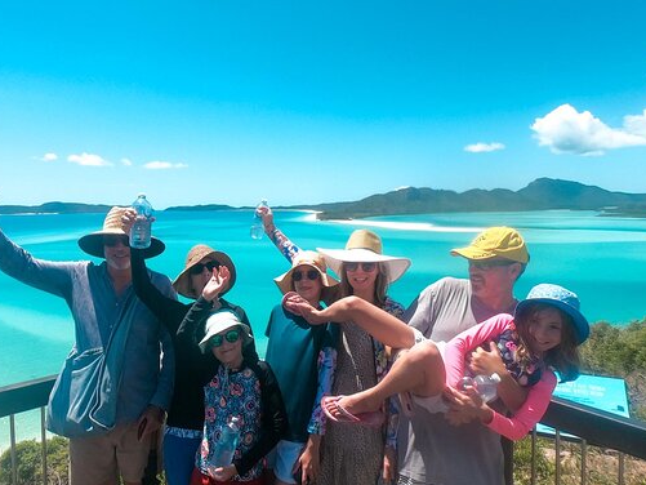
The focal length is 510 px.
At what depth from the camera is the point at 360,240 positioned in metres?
2.67

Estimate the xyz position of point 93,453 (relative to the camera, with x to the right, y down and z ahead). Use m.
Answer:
(-1.20, 1.11, 2.54)

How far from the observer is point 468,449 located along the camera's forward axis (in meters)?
2.15

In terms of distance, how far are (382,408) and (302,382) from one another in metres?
0.38

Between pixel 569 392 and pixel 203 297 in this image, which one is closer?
pixel 203 297

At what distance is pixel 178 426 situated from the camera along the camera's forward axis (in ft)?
7.74

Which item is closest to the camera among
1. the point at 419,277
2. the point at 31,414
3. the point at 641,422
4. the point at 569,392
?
the point at 641,422

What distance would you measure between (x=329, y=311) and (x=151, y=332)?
40.3 inches

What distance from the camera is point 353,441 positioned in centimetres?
232

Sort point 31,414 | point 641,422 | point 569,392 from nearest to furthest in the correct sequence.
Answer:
point 641,422 → point 569,392 → point 31,414

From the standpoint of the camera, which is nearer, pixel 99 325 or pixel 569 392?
pixel 99 325

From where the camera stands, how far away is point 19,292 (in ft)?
195

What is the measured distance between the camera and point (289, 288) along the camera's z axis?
251 cm

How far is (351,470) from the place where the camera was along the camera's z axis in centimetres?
232

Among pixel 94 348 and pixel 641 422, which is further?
pixel 94 348

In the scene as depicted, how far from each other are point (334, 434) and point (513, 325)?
0.95m

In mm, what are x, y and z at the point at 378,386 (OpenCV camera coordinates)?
(225, 590, 2046)

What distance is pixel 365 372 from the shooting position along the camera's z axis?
2.34m

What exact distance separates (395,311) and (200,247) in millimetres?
1090

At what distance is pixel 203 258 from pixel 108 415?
90cm

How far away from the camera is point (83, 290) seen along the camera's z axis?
263 cm

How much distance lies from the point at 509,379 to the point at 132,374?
179 centimetres

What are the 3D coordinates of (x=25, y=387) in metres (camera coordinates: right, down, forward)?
(-1.48, 0.72, 2.42)
